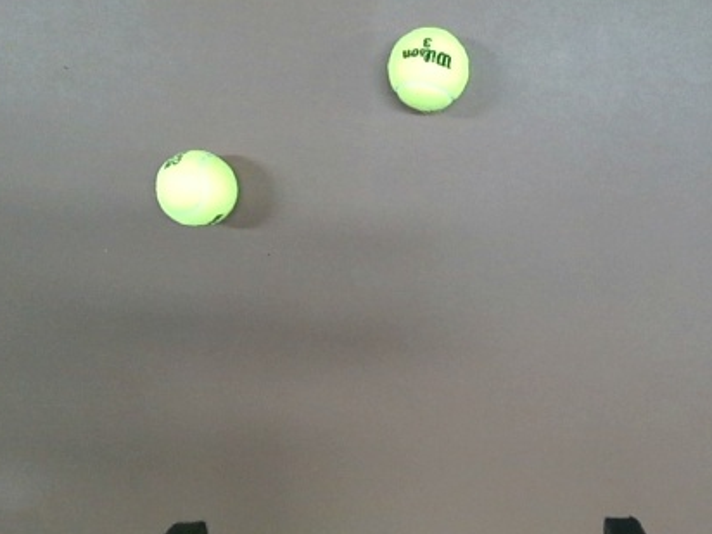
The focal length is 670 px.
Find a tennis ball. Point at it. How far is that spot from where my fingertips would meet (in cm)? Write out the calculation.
Where the fingertips would meet: at (407, 531), depth ≈ 16.4 cm
Tennis ball: at (425, 68), depth ≈ 54.3 cm
Ahead = object depth - fingertip depth = 54.3 - 16.4 = 37.9 cm
Right of the fingertips ≈ -1.0 cm
Down from the fingertips ≈ -23.8 cm
Straight-line distance = √(ahead² + right² + down²) = √(37.9² + (-1.0)² + (-23.8)²) = 44.8 cm
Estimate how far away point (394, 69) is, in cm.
55.5
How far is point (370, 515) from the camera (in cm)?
70.6
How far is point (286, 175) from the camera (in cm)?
62.5
